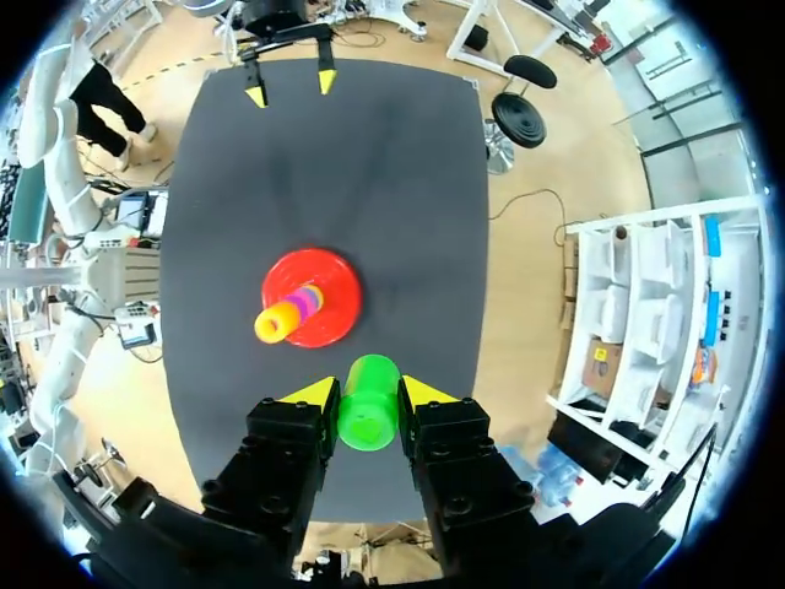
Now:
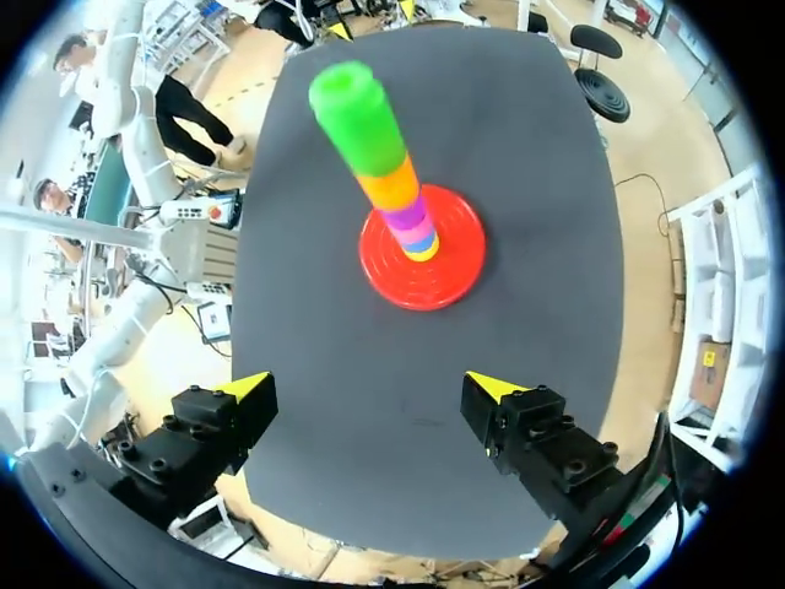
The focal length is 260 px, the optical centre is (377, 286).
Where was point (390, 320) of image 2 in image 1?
[289, 352]
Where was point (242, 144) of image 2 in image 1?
[154, 131]
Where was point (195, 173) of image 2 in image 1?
[105, 165]
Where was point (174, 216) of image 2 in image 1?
[97, 246]
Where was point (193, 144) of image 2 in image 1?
[106, 132]
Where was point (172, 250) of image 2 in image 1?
[99, 282]
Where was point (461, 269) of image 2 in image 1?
[340, 319]
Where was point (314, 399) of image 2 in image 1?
[239, 410]
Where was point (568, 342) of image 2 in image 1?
[427, 367]
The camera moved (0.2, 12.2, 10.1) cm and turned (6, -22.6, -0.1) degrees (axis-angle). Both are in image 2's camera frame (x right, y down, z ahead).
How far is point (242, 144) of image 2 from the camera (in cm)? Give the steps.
Same point in image 1: (154, 131)
Lens distortion: too large to triangulate
Estimated depth ~ 139.4 cm
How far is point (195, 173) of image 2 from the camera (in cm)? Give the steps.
Same point in image 1: (105, 165)
Lens distortion: too large to triangulate
Estimated depth ~ 153.7 cm
